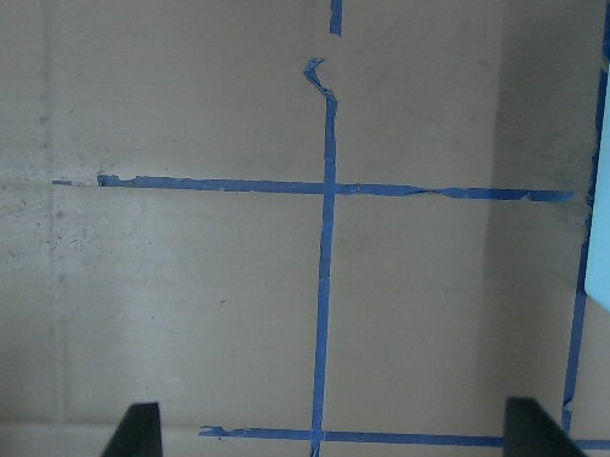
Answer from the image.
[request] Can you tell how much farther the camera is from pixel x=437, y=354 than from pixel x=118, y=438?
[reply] 41.2 centimetres farther.
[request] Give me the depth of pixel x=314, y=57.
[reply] About 48.6 centimetres from the camera.
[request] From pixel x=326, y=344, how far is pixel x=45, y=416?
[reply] 28.2 centimetres or so.
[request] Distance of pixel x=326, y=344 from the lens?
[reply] It's 53.5 centimetres away.
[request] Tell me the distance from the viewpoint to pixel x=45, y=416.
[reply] 54.5 centimetres from the camera.
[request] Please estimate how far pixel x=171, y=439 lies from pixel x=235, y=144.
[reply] Close to 29.3 centimetres.
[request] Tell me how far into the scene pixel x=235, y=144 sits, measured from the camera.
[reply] I'd say 49.9 centimetres.
